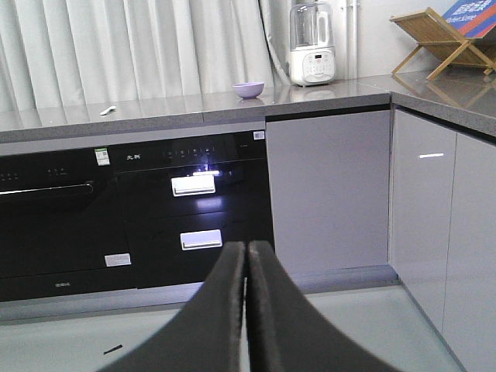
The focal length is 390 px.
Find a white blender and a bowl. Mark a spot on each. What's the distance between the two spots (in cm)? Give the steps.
White blender: pixel (312, 61), depth ≈ 178.2 cm
Bowl: pixel (250, 89), depth ≈ 158.4 cm
Offset across the image ≈ 33.1 cm
Depth offset = 178.2 − 158.4 = 19.8 cm
Straight-line distance = √(offset across the image² + depth offset²) = √(33.1² + 19.8²) = 38.6 cm
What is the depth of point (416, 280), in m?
1.357
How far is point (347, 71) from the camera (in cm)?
199.2
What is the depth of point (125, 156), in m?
1.466
